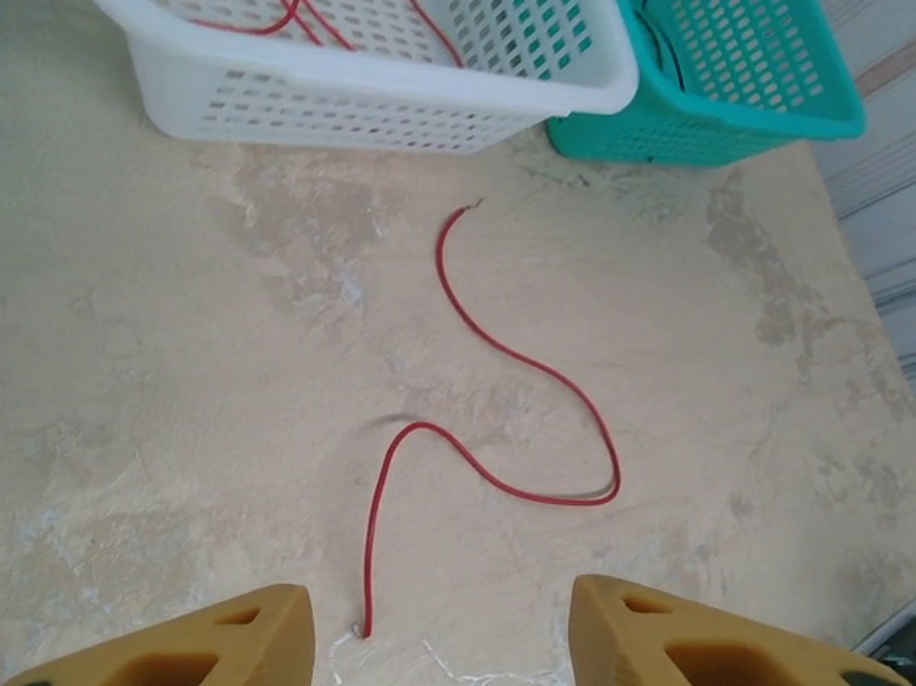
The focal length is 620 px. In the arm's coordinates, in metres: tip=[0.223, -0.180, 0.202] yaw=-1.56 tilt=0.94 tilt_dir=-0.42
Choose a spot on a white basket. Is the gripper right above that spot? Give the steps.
White basket: at (544, 59)
Going straight down, the gripper lands at: (199, 612)
Error right in the picture ≈ 0.137 m
Error up in the picture ≈ 0.300 m
Picture right, in the arm's axes = (cos(yaw), sin(yaw)) = (cos(-1.56), sin(-1.56)) = (0.011, -1.000)
Picture up, in the arm's axes = (-sin(yaw), cos(yaw)) = (1.000, 0.011)
Move = error right × picture right + error up × picture up = 0.137 × (0.011, -1.000) + 0.300 × (1.000, 0.011) = (0.302, -0.134) m
Goal = tip + move = (0.223, -0.180) + (0.302, -0.134) = (0.525, -0.314) m
Distance to move = √(0.302² + (-0.134)²) = 0.330 m
Lined up (within 0.02 m)? 0.330 ≥ 0.02, so no
